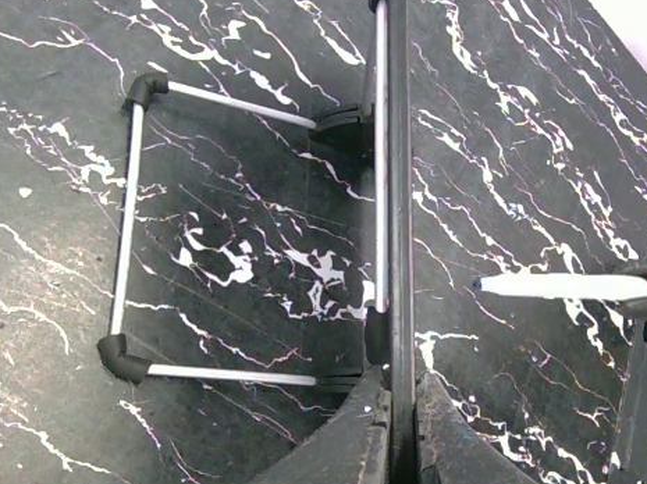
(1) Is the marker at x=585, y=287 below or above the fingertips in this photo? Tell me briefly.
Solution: In the photo, the marker at x=585, y=287 is above the fingertips.
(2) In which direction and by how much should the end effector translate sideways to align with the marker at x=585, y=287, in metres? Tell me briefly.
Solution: Best guess: 0.073 m to the right.
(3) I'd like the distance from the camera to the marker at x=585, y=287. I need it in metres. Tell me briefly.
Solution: I'd estimate 0.247 m.
